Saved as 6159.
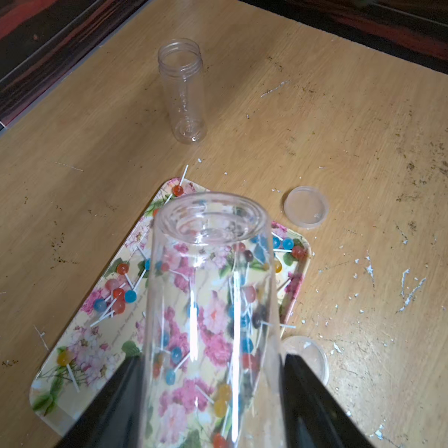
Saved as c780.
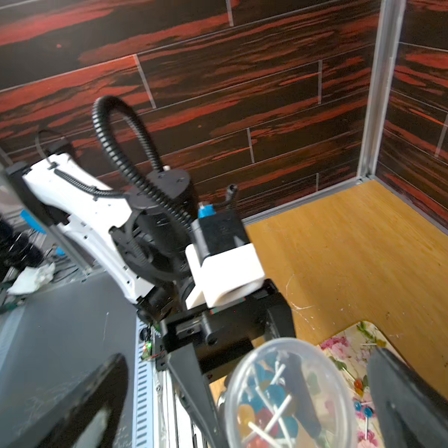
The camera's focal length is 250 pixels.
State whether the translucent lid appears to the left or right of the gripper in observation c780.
Right.
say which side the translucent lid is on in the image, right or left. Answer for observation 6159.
Right.
